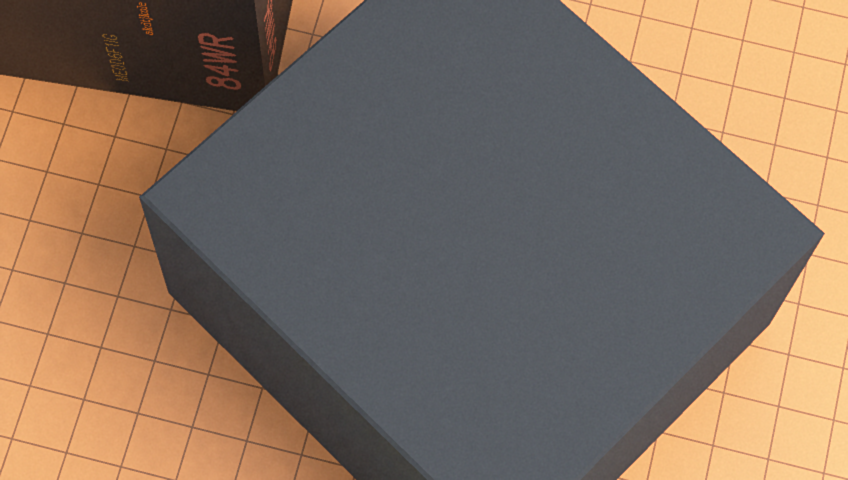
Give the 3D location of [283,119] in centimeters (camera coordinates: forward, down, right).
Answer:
(37.9, -2.4, -2.7)

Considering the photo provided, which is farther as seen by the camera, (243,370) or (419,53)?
(243,370)

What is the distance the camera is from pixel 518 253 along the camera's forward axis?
370 mm

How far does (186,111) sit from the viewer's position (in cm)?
44.2

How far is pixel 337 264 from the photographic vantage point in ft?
1.21

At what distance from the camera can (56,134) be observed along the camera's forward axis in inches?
17.31

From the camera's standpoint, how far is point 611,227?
372mm

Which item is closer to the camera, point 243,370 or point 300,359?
point 300,359

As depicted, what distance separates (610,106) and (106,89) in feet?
0.41

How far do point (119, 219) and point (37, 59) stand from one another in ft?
0.13

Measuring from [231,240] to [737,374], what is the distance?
0.399ft

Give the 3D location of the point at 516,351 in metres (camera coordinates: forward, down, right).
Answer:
(0.363, 0.021, 0.017)

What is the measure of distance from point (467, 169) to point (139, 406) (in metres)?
0.10

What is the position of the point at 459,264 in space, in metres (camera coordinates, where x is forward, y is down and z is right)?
(0.369, 0.005, 0.007)

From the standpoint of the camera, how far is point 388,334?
0.36 meters

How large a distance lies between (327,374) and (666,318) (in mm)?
65

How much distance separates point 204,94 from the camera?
1.430 ft

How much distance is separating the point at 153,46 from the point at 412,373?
0.10m

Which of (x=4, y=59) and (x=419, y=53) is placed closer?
(x=419, y=53)

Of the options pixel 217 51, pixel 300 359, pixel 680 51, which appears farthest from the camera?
pixel 680 51

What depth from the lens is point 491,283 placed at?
368 mm

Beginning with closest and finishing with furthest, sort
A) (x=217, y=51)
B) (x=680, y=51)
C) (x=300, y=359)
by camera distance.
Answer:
(x=300, y=359) → (x=217, y=51) → (x=680, y=51)

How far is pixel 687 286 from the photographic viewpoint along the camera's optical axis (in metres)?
0.37
